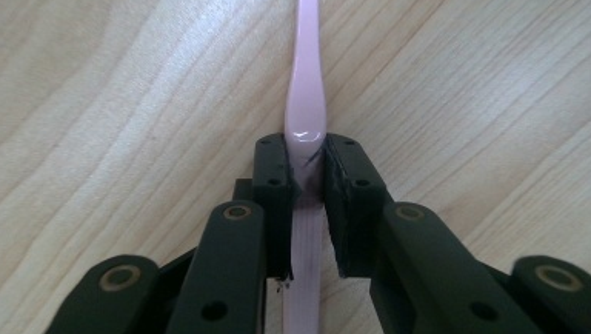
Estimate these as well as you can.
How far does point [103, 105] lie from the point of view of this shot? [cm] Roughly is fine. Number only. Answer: 10
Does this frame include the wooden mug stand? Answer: no
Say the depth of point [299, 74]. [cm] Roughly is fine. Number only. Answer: 10
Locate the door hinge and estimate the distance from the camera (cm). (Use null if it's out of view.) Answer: null
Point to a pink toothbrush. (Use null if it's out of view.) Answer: [307, 99]
